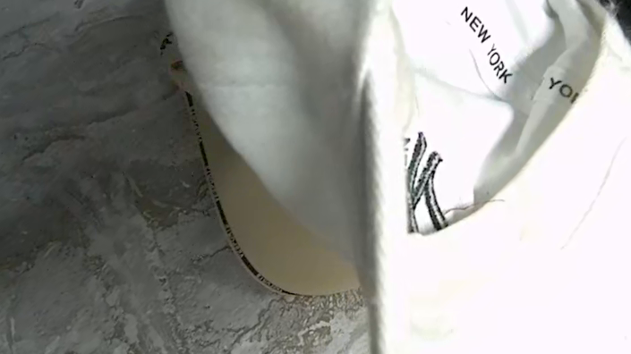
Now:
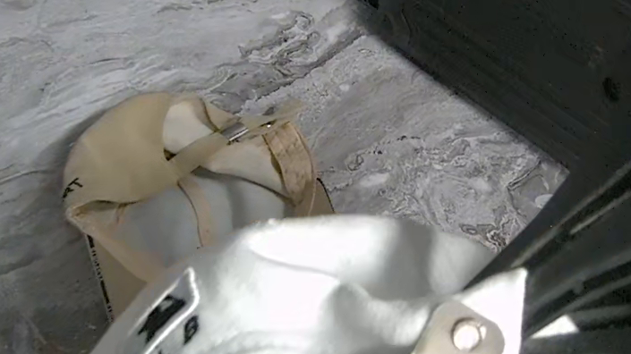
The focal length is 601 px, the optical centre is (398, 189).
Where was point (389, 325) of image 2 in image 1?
moved
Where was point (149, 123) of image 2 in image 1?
out of view
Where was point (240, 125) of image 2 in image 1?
out of view
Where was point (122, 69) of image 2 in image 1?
out of view
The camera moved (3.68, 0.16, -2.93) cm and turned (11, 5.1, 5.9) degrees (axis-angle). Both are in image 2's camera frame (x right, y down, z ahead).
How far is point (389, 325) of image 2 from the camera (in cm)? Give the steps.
Match in image 1: it moved, so can't triangulate
Depth ≈ 14.0 cm
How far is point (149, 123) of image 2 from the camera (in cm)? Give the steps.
Match in image 1: out of view, so can't triangulate
Depth ≈ 48.6 cm
